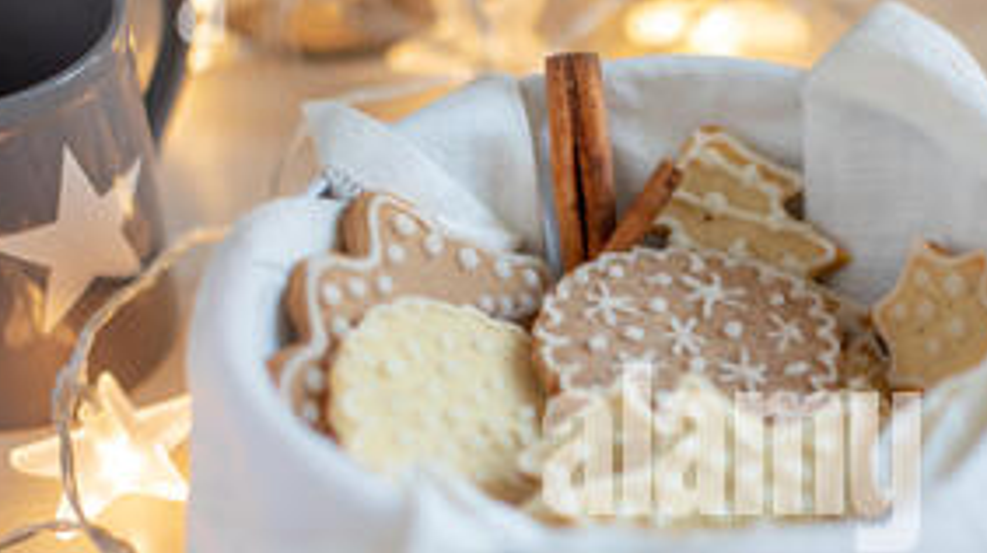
Pick the nearer of the gingerbread cookie at x=687, y=463 and the spot at pixel x=96, y=432. Answer: The gingerbread cookie at x=687, y=463.
Estimate the distance that separates the round cookie at x=687, y=323 and the cinnamon stick at x=579, y=155. Give it in millimetres. Answer: 48 mm.
the camera and the round cookie at x=687, y=323 more than 1000 mm apart? (Y/N) Answer: N.
How far from the camera would you say the cinnamon stick at x=579, y=155 is in millimetres? Answer: 607 mm.
Kindly provide the distance between the gingerbread cookie at x=687, y=463 and the spot at pixel x=29, y=204. Give it in millimetres. Answer: 175 mm.
If I'm looking through this camera, how far away is the spot at pixel x=33, y=43 in millimetres? Answer: 638 mm.
